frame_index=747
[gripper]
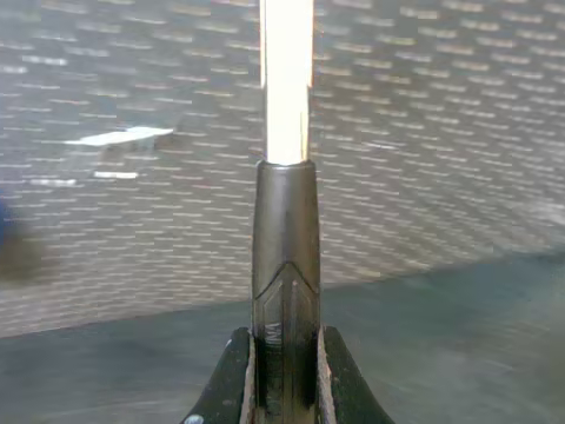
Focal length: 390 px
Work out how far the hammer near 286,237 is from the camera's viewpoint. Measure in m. about 0.083m
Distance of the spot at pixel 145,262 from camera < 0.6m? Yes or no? yes
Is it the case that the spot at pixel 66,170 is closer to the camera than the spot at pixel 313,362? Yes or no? no
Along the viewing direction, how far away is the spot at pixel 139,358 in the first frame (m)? about 0.397m
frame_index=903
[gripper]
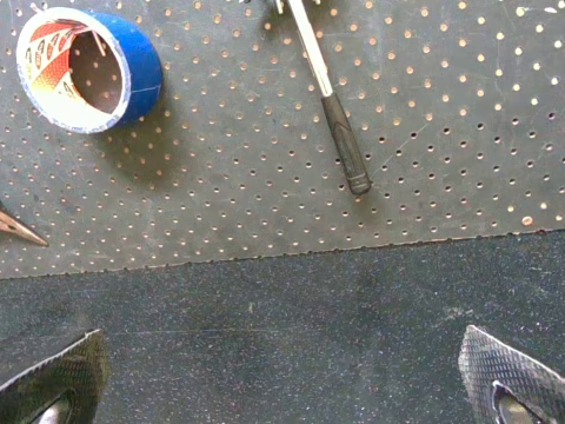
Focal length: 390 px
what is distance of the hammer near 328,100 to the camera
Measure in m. about 0.310m
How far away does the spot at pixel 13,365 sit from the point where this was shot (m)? about 0.333m
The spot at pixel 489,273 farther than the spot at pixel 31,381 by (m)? about 0.237m
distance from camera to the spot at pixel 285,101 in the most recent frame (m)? about 0.319m
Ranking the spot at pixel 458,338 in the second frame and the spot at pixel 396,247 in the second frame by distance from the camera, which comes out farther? the spot at pixel 396,247 in the second frame
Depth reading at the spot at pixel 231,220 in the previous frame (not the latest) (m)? about 0.329m
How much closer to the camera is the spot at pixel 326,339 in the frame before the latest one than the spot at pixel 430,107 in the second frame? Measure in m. 0.214m
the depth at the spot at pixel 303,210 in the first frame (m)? about 0.084m
